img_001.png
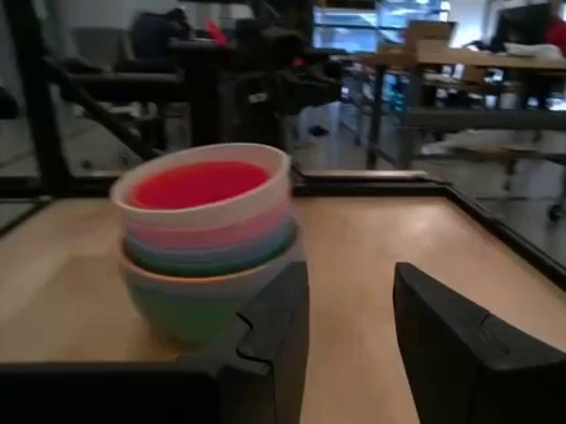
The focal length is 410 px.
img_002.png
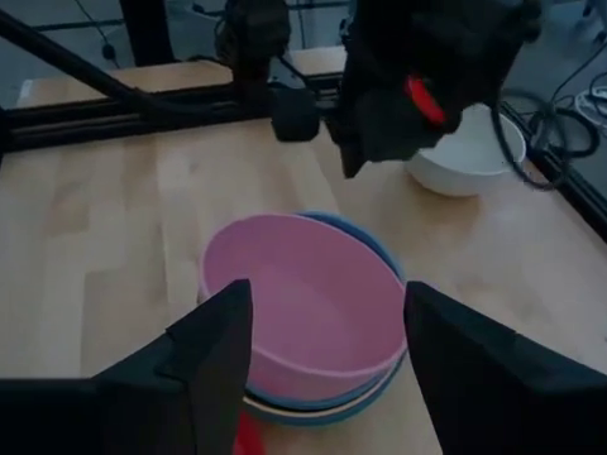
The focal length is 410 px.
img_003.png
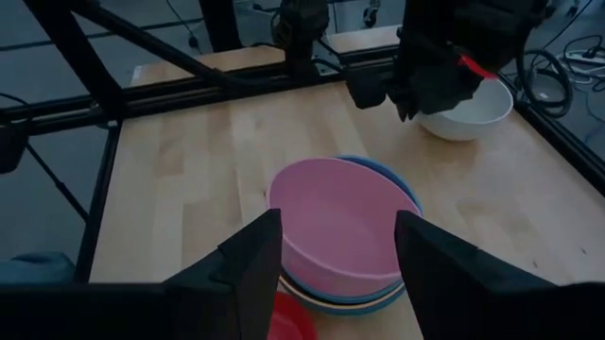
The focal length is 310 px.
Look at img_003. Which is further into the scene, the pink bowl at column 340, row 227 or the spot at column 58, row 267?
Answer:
The spot at column 58, row 267
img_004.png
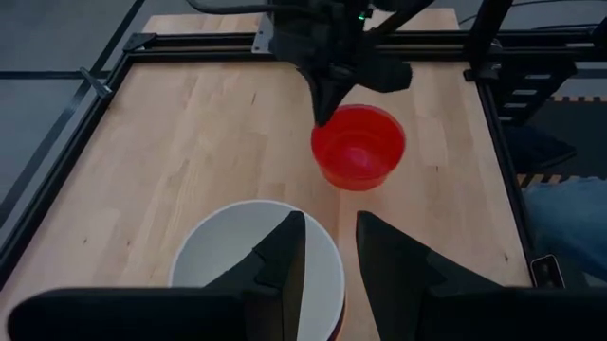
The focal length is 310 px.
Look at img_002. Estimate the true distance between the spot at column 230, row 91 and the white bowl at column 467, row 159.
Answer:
36.4 cm
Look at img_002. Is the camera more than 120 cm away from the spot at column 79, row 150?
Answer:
No
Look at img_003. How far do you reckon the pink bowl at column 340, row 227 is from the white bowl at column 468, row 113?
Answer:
36.4 cm
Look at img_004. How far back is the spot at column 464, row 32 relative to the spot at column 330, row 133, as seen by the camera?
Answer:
21.1 cm
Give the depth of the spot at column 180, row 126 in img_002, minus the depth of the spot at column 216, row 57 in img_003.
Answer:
-10.8 cm
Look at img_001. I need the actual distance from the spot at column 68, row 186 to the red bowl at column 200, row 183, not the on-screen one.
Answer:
46.2 cm
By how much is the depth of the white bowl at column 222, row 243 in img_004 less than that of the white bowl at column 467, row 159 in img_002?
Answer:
26.6 cm
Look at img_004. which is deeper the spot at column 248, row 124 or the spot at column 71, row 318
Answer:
The spot at column 248, row 124
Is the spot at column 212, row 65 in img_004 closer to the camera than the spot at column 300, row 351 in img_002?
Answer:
No
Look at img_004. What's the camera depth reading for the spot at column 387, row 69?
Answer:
31.7 cm
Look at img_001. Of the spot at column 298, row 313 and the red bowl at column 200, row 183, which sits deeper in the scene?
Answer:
The red bowl at column 200, row 183
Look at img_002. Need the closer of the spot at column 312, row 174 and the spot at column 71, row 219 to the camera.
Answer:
The spot at column 71, row 219
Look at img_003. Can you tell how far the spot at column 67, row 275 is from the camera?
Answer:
42.5 cm
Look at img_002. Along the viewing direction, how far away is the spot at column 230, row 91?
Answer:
63.4 cm
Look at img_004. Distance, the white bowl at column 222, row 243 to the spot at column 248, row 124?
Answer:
30.3 cm
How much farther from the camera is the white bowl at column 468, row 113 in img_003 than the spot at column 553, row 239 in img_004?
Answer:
9.5 cm
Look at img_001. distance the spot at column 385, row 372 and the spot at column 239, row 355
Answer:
31.8 cm
